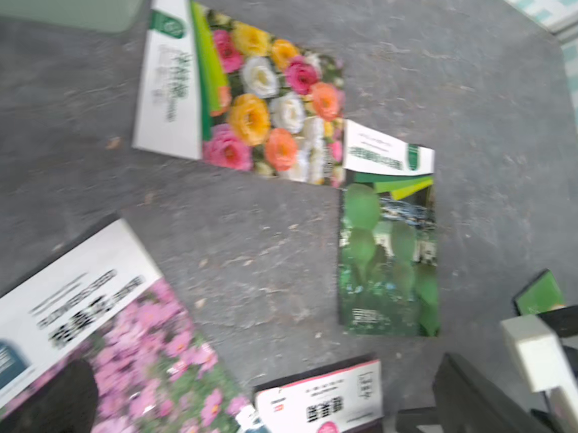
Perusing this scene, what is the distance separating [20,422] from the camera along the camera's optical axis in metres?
0.070

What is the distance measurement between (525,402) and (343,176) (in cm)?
31.6

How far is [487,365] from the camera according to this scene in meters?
0.379

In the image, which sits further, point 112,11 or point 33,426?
point 112,11

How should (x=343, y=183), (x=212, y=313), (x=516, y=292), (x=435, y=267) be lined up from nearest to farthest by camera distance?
(x=212, y=313)
(x=343, y=183)
(x=435, y=267)
(x=516, y=292)

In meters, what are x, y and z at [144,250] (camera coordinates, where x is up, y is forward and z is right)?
(-0.020, 0.210, -0.092)

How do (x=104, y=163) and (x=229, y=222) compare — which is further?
(x=229, y=222)

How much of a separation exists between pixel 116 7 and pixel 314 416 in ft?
0.927

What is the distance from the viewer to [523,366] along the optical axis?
0.215 meters

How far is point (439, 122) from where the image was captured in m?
0.402

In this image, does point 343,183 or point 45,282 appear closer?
point 45,282

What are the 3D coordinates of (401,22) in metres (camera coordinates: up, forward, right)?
(0.213, 0.393, 0.129)

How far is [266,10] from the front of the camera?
28.8cm

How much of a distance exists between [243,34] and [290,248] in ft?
0.555

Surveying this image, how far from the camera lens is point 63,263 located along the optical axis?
0.184 metres

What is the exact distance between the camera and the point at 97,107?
204 mm

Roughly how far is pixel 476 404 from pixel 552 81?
70.2cm

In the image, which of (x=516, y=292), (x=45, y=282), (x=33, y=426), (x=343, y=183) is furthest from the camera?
(x=516, y=292)

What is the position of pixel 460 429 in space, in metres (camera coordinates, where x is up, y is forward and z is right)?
(-0.049, 0.092, 0.042)

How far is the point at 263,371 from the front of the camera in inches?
9.56

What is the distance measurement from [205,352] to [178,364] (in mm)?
18

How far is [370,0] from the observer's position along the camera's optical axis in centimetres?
36.9

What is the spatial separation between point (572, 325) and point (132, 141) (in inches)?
11.18
